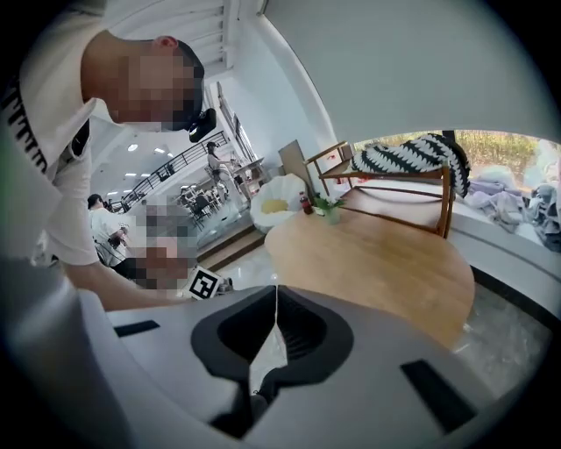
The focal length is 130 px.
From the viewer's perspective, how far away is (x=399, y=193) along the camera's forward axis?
61.6cm

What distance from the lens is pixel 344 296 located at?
12.84 inches

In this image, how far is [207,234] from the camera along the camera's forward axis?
2.421 meters

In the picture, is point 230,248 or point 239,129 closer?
point 230,248

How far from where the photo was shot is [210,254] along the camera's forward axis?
6.216 ft

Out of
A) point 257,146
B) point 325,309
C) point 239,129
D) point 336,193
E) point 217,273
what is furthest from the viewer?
point 239,129

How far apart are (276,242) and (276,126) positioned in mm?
1537

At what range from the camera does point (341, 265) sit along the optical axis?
42.7cm

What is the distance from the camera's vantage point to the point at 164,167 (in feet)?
18.398

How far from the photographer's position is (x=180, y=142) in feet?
17.364

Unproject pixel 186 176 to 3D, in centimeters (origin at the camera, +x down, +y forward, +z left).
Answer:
(-240.4, 617.9, 512.9)

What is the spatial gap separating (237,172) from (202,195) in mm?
2536

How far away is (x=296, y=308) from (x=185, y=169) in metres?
8.414

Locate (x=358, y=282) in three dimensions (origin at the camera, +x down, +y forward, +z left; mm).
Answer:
(188, 343, -236)

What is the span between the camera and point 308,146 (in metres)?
1.194

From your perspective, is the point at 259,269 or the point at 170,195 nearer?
the point at 259,269

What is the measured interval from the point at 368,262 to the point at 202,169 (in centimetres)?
802.6

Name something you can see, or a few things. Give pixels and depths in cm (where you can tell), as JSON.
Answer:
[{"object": "table", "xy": [378, 259], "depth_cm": 37.1}, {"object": "striped cushion", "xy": [408, 159]}]
